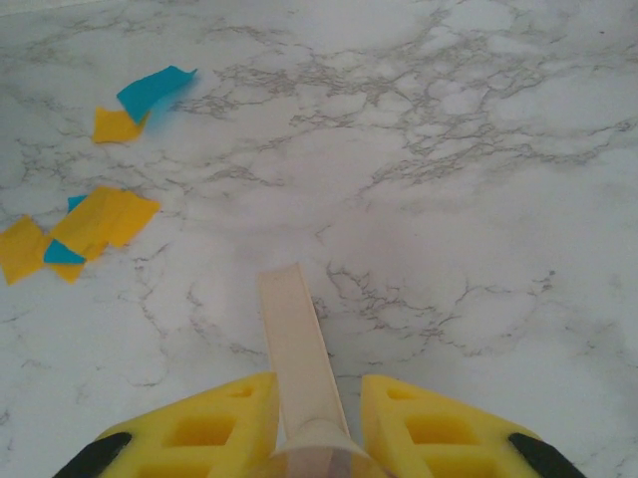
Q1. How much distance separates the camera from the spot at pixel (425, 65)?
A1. 33.3 cm

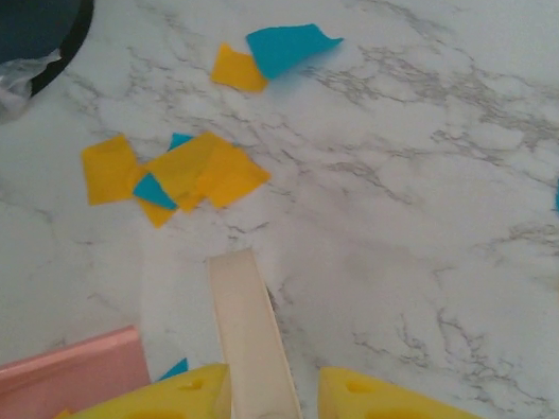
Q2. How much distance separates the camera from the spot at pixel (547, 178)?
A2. 30.0 cm

